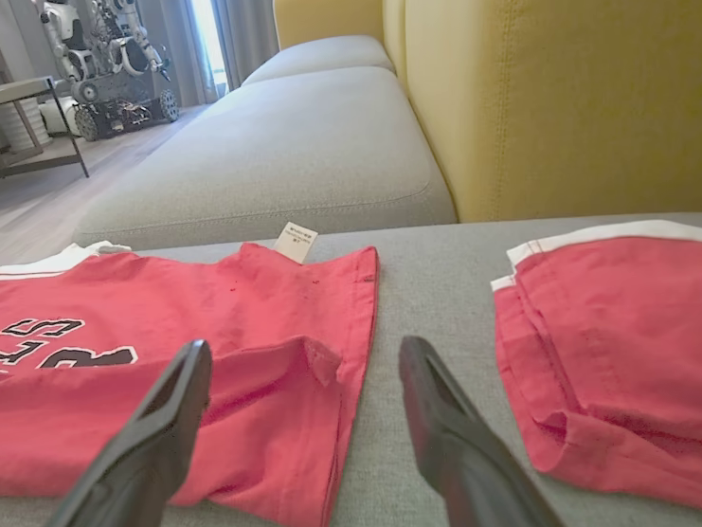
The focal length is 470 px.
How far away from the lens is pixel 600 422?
7.35 inches

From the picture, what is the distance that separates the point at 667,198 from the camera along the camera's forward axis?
1.764 feet

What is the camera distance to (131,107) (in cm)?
312.7

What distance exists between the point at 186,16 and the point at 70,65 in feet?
2.906

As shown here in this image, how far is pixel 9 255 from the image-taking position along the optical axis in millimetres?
1479

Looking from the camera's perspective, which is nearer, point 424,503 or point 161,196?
point 424,503

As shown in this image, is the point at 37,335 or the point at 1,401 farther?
the point at 37,335

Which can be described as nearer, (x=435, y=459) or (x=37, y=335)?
(x=435, y=459)

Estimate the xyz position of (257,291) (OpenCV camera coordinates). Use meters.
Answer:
(-0.066, 0.020, 0.323)

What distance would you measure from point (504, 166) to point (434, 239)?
0.195m

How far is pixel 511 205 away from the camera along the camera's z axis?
1.832 feet

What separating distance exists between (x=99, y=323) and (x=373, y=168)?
1.455ft

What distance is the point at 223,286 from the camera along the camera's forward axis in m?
0.342

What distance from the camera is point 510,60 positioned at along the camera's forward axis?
0.495 meters

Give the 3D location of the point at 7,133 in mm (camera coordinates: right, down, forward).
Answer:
(-2267, -874, 2931)

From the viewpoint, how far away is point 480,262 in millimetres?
349

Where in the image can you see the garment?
[117,365]

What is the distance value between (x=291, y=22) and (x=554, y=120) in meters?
2.552
